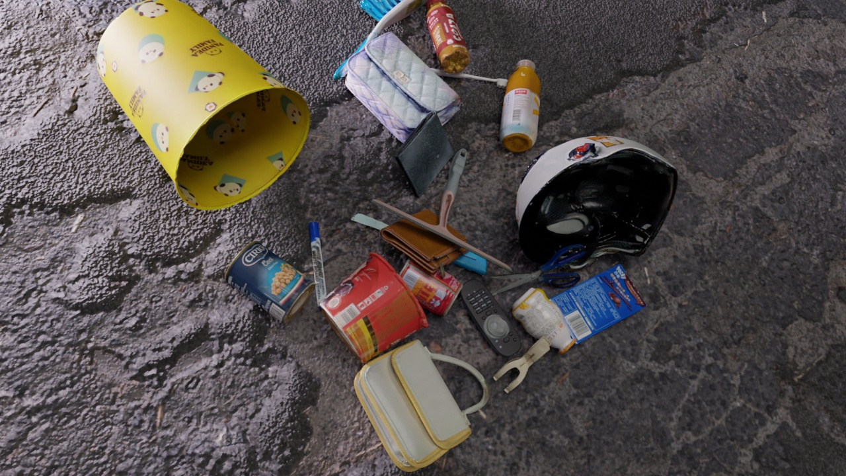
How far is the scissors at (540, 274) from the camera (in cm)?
98.3
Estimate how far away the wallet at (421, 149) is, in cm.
103.7
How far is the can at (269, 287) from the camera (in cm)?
89.3
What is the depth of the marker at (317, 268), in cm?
95.0
